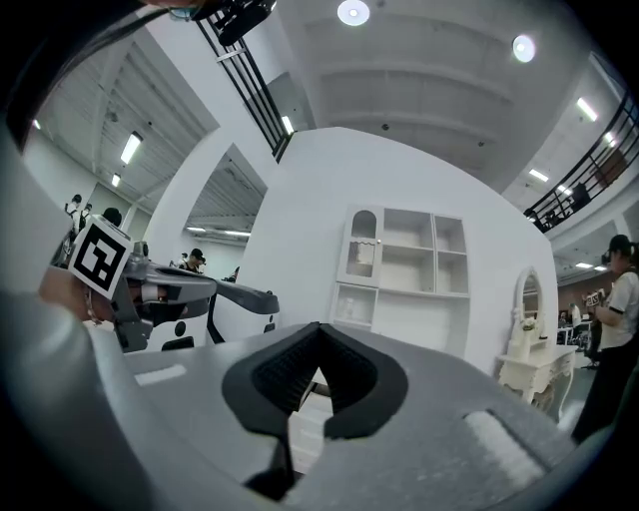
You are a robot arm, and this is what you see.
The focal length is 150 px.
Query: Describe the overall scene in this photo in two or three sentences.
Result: A wide-angle view from a gripper shows its dark jaws in front of a bright indoor space with tall white walls and ceiling lights. White shelving stands by the wall, with a white vanity table and mirror further right. A person in a light top and dark cap stands at the right edge, and another device with a black-and-white square marker is at the left.
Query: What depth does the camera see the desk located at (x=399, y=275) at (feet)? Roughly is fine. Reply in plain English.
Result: It's roughly 4 feet from the lens.
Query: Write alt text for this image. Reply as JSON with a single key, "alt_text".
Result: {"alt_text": "Fisheye view past dark gripper jaws toward white shelves and a vanity table in a bright indoor space, with a person standing at right."}
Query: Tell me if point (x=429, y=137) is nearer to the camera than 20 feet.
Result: Yep.
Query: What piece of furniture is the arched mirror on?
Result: The white vanity table
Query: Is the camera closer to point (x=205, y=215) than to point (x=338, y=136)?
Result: Nope.
